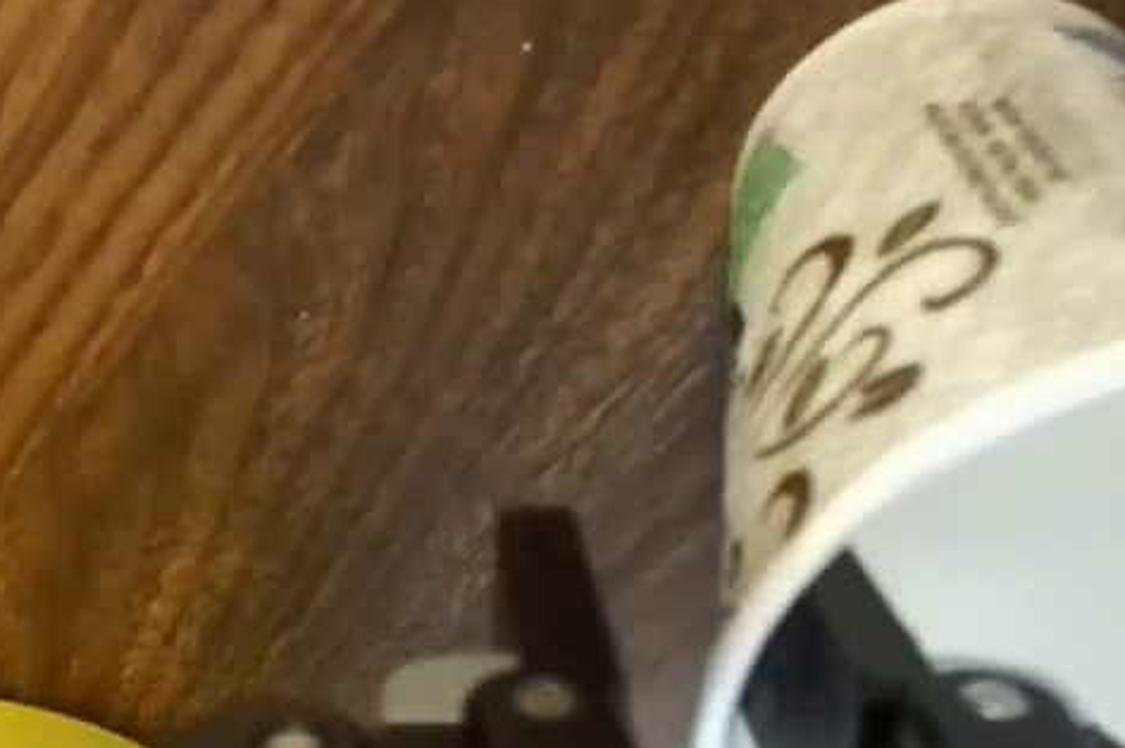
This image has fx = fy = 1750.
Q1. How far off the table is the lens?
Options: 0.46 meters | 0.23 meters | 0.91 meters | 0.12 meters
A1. 0.23 meters

